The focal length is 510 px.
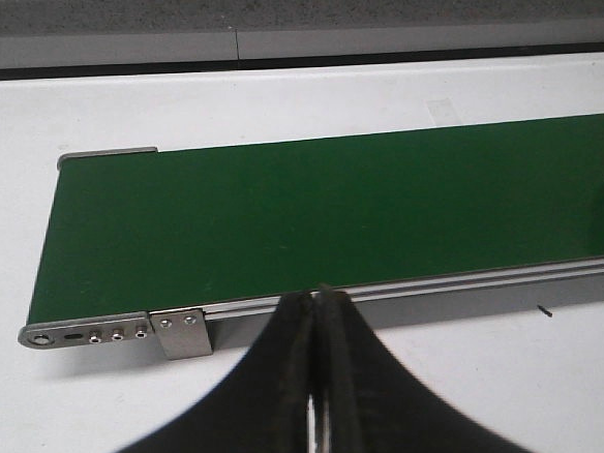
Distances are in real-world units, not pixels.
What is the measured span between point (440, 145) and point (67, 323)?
0.316m

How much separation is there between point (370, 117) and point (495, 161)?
17.3 centimetres

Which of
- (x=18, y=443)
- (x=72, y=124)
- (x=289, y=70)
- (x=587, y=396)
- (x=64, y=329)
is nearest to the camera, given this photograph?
(x=64, y=329)

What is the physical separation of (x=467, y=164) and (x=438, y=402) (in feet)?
1.239

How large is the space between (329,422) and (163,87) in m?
0.554

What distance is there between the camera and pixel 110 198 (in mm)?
392

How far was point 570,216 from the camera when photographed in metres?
0.389

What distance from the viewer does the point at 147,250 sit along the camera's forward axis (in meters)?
0.363

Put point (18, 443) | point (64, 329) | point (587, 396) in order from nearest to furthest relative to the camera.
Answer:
point (64, 329)
point (18, 443)
point (587, 396)

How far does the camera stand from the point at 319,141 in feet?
1.422

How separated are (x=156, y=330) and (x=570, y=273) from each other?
0.299m

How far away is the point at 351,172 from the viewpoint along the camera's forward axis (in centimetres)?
41.3

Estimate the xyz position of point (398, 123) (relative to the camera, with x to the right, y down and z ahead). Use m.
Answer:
(0.106, -0.113, 0.552)

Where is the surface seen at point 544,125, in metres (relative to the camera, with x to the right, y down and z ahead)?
(0.219, -0.091, 0.453)

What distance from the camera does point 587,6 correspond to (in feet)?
1.922

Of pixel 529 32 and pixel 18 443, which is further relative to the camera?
pixel 529 32

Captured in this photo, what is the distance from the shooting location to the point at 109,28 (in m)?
0.542

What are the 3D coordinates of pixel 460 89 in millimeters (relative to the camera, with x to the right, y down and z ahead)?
(186, -161, 589)

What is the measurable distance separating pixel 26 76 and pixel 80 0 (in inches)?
5.08

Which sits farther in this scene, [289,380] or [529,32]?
[529,32]

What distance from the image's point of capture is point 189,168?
16.23 inches

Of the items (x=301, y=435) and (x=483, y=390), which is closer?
(x=301, y=435)

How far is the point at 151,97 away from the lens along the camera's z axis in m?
0.568
